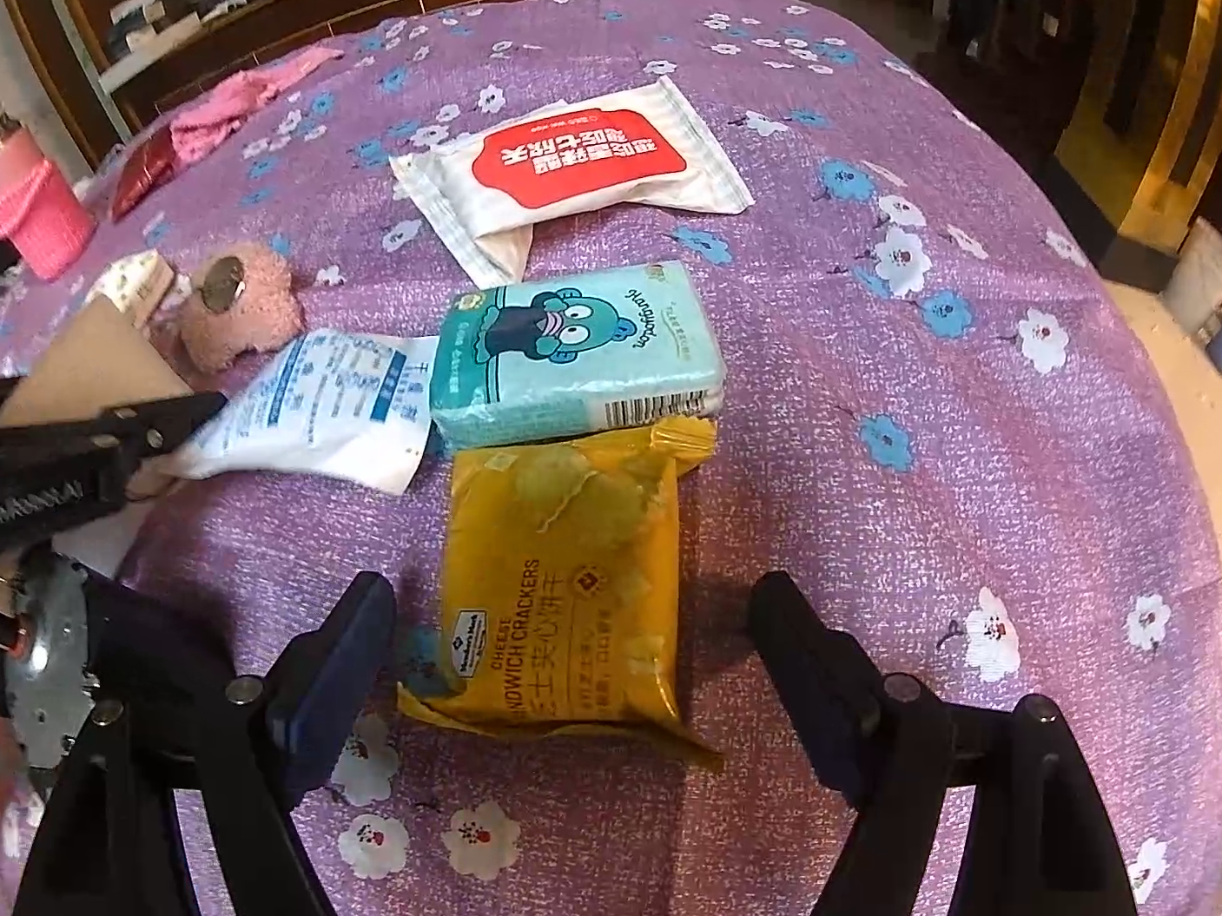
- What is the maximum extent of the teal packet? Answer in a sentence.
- The maximum extent of the teal packet is roughly 3 inches.
